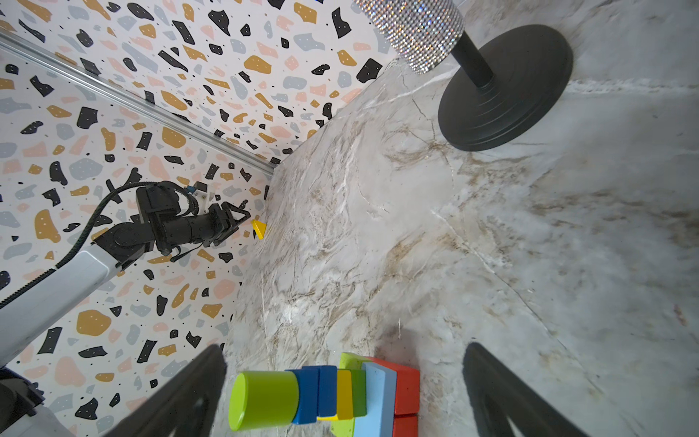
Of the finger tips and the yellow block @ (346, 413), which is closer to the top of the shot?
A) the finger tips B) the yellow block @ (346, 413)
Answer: A
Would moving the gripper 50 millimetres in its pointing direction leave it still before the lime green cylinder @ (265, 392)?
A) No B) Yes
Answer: A
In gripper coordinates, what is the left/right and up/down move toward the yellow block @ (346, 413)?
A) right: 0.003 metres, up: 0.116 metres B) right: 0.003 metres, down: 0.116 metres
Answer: B
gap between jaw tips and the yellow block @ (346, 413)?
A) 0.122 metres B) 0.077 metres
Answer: A
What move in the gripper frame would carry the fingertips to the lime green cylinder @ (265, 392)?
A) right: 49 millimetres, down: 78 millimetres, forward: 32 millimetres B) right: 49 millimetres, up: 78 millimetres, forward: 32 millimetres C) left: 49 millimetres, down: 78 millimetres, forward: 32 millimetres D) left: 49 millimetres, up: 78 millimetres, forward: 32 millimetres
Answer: C
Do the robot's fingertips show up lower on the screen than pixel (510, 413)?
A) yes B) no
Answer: B
